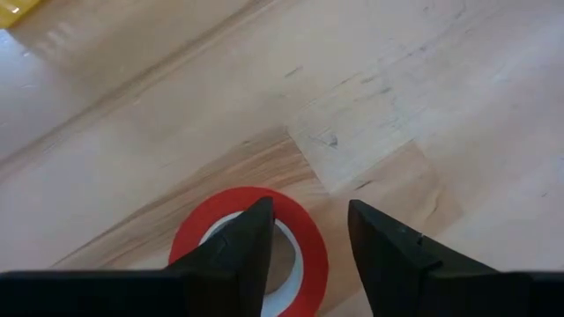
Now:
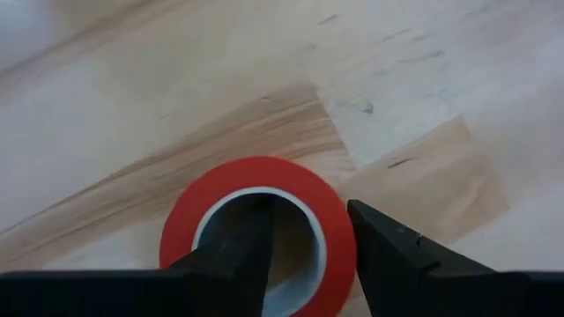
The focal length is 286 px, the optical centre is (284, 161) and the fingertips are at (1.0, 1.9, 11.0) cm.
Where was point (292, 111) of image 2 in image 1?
[270, 150]
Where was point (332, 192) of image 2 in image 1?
[307, 215]
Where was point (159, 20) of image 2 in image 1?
[155, 88]
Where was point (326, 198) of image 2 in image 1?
[302, 220]
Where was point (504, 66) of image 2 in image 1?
[446, 95]
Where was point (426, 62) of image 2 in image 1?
[378, 98]
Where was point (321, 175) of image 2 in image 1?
[297, 201]
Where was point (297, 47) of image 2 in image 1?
[269, 97]
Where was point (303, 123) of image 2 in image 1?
[280, 160]
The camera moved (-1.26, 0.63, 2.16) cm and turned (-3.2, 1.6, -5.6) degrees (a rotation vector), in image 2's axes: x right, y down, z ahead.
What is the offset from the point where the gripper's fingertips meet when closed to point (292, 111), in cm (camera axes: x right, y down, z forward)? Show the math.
In image 1: (270, 150)
Lens distortion: small
Without the rotation = (270, 150) rotated by (3.2, -1.6, 5.6) degrees = (264, 132)
Parallax in x = 264 − 292 = -28 px
Pixels from centre = 264 − 284 = -20 px
Depth = (focal length × move right − pixels from centre × move ahead) ÷ parallax = (286 × (-1.26) − (-20) × 2.16) ÷ (-28) = (-360.36 − (-43.2)) ÷ (-28) = -317.16 ÷ (-28) = 11.3 cm
Right of the camera = (x − centre x) × depth ÷ focal length = (292 − 284) × 11.3 ÷ 286 = 0.3 cm
Down from the camera = (y − centre y) × depth ÷ focal length = (111 − 161) × 11.3 ÷ 286 = -2.0 cm
Offset = (right, down, depth) − fingertips = (0.3, -2.0, 11.3) − (1.0, 1.9, 11.0) = (-0.7, -3.9, 0.3) cm
Is that point where the fingertips would close? no
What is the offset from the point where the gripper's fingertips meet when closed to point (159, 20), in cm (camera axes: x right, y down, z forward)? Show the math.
In image 1: (155, 88)
Lens distortion: small
Without the rotation = (155, 88) rotated by (3.2, -1.6, 5.6) degrees = (152, 57)
Parallax in y = 57 − 20 = 37 px
Pixels from centre = 57 − 161 = -104 px
Depth = (focal length × move down − pixels from centre × move ahead) ÷ parallax = (286 × 0.63 − (-104) × 2.16) ÷ 37 = (180.18 − (-224.64)) ÷ 37 = 404.82 ÷ 37 = 10.9 cm
Right of the camera = (x − centre x) × depth ÷ focal length = (159 − 284) × 10.9 ÷ 286 = -4.8 cm
Down from the camera = (y − centre y) × depth ÷ focal length = (20 − 161) × 10.9 ÷ 286 = -5.4 cm
Offset = (right, down, depth) − fingertips = (-4.8, -5.4, 10.9) − (1.0, 1.9, 11.0) = (-5.8, -7.3, -0.1) cm
Is that point where the fingertips would close? no
